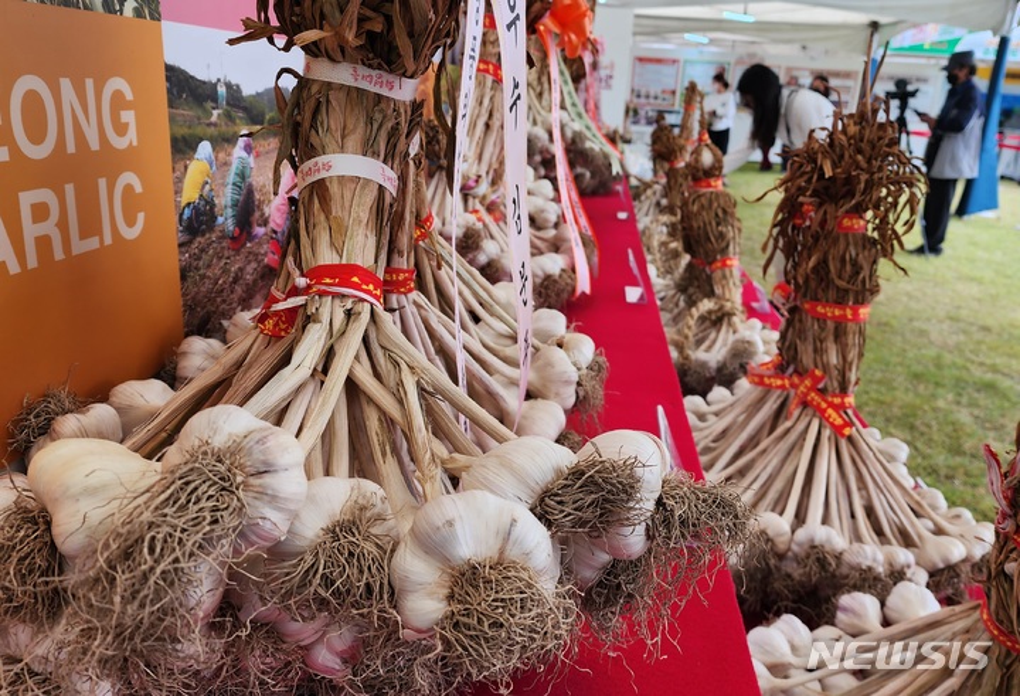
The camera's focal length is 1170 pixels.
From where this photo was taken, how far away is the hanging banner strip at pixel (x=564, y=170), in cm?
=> 171cm
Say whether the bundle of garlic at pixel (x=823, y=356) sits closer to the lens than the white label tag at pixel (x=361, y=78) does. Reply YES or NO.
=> NO
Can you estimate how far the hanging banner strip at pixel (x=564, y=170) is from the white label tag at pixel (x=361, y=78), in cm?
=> 77cm
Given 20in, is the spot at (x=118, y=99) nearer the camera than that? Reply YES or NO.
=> NO
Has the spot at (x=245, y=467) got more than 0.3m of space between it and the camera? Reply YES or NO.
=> YES
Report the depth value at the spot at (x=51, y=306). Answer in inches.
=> 40in
